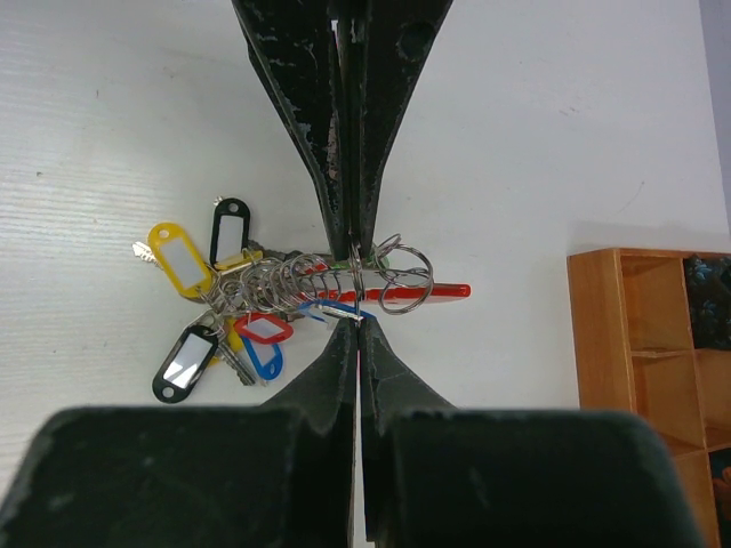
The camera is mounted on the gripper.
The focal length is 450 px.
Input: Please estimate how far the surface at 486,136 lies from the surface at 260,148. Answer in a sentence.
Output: distance from the surface at 486,136 to the surface at 260,148 is roughly 0.194 m
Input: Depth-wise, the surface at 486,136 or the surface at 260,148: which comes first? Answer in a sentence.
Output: The surface at 486,136 and the surface at 260,148 differ in depth, and the closer of them is the surface at 260,148.
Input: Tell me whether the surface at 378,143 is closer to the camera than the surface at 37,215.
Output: Yes.
